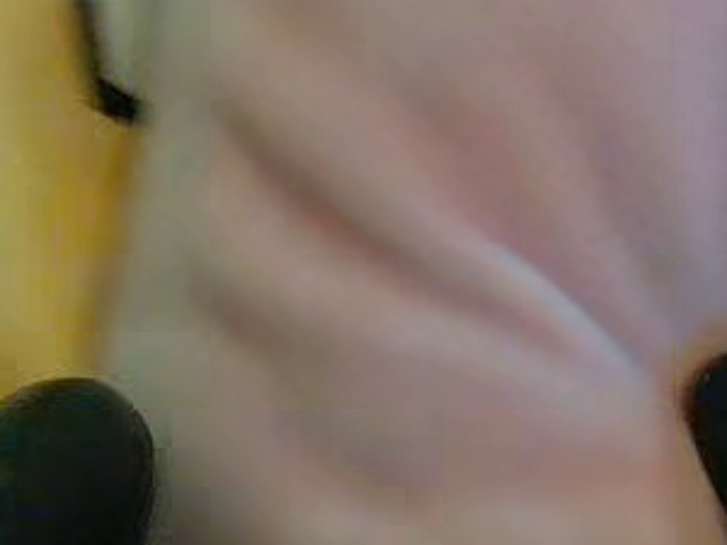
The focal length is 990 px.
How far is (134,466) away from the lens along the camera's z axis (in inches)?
3.47

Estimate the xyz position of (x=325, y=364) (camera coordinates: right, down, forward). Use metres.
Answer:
(-0.004, 0.009, 0.099)

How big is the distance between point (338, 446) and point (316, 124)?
0.033 metres

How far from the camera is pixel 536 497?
0.317ft

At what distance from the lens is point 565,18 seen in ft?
0.332

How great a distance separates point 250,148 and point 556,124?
0.103 feet

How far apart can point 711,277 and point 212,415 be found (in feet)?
0.177

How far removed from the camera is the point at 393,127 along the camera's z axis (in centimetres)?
10.2

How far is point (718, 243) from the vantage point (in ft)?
0.339

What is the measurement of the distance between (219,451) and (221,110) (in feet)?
0.117

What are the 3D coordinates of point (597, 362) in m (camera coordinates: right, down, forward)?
(0.024, 0.009, 0.101)

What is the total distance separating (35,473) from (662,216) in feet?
0.217

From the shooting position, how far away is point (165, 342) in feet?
0.343

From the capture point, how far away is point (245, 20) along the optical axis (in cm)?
10.8

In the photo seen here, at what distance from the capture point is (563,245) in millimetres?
101

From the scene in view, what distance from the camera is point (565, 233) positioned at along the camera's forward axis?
0.333 ft

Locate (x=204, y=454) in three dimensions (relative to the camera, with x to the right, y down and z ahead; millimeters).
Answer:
(-16, 18, 99)
